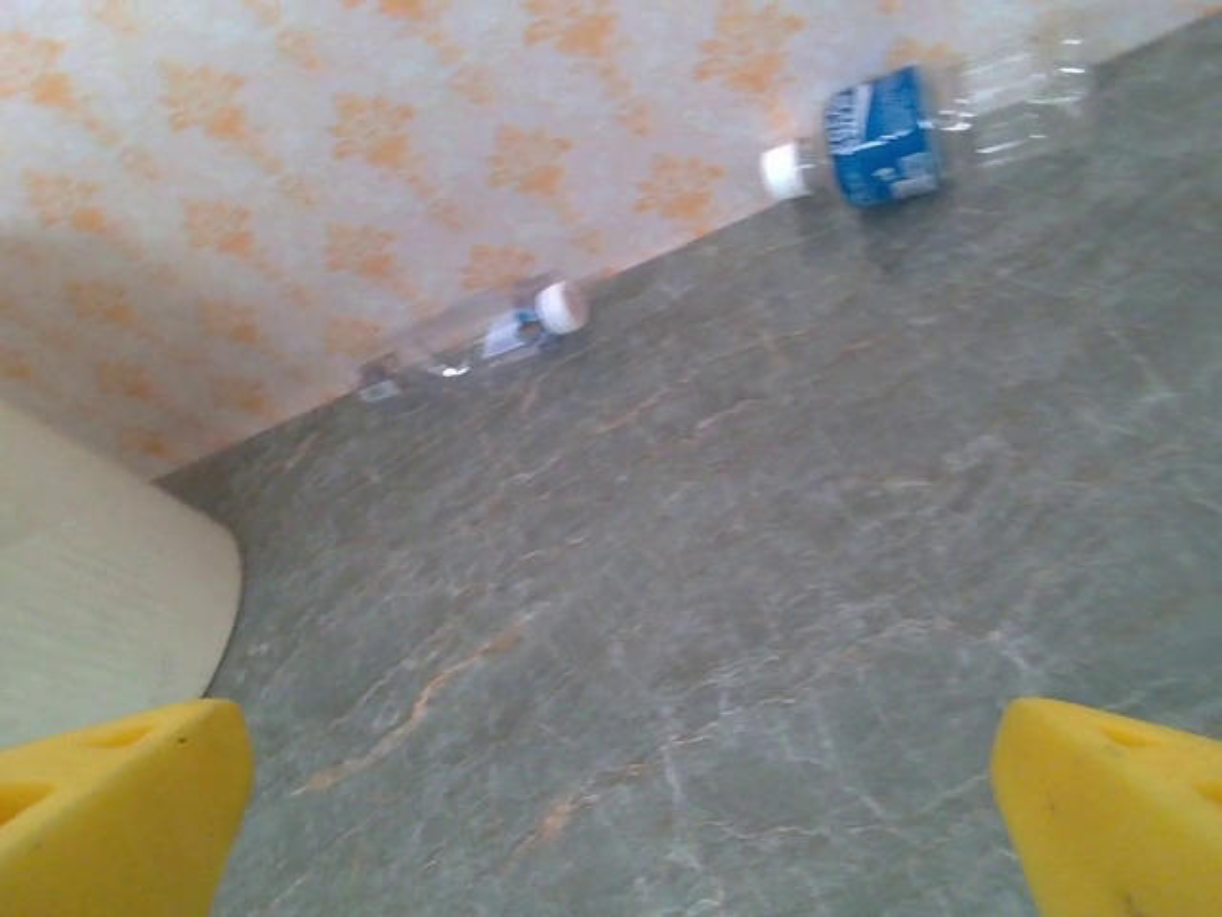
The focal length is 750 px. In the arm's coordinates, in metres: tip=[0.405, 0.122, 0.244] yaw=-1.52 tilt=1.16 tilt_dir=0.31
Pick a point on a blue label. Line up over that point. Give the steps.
Blue label: at (896, 132)
Spot straight below the gripper: (963, 898)
Gap right in the picture ~ 0.064 m, ignoring height (the point only appears left of the landing spot because of the viewpoint)
Gap up in the picture ~ 0.322 m
Picture right, in the arm's axes = (cos(yaw), sin(yaw)) = (cos(-1.52), sin(-1.52)) = (0.051, -0.999)
Picture up, in the arm's axes = (-sin(yaw), cos(yaw)) = (0.999, 0.051)
Move = gap right * picture right + gap up * picture up = 0.064 * (0.051, -0.999) + 0.322 * (0.999, 0.051) = (0.325, -0.048) m
Goal = tip + move = (0.405, 0.122) + (0.325, -0.048) = (0.730, 0.074) m
Length of the move = sqrt(0.325**2 + (-0.048)**2) = 0.329 m
Lined up to begin with (within 0.02 m)? 0.329 >= 0.02, so no
